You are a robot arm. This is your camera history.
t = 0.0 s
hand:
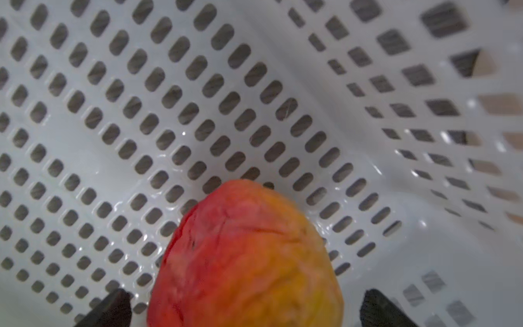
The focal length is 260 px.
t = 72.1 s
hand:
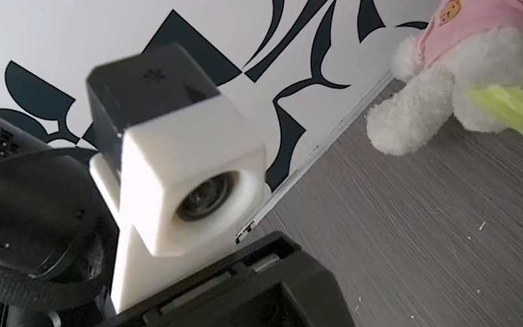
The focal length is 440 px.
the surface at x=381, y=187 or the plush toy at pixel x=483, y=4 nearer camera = the plush toy at pixel x=483, y=4
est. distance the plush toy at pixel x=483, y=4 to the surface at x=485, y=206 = 8 inches
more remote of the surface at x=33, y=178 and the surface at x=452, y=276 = the surface at x=452, y=276
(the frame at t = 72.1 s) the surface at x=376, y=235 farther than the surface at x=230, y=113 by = 18 inches
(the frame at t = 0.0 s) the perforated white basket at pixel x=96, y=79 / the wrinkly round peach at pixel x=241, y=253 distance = 4 inches
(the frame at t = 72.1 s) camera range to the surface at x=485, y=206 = 20 inches
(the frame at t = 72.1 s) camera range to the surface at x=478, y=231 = 19 inches
